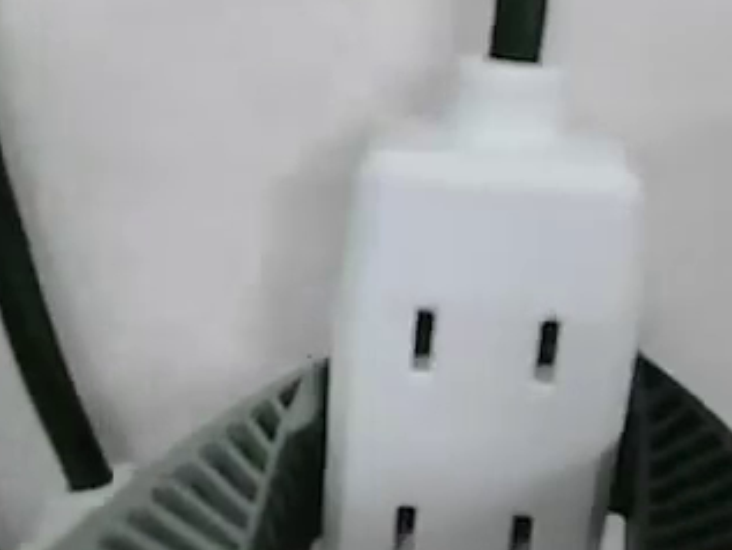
Does the spot at pixel <222, 179> appear deeper in the image than the spot at pixel <178, 548>? Answer yes or no. Answer: Yes.
What's the as-the-crow-flies distance from the spot at pixel <225, 158> to the spot at pixel <215, 114>? Tell me briefly. Answer: Somewhere around 0.6cm.
Tell me the distance from the viewpoint to the spot at pixel <299, 250>. Tell me briefly. Answer: Somewhere near 14.5cm.
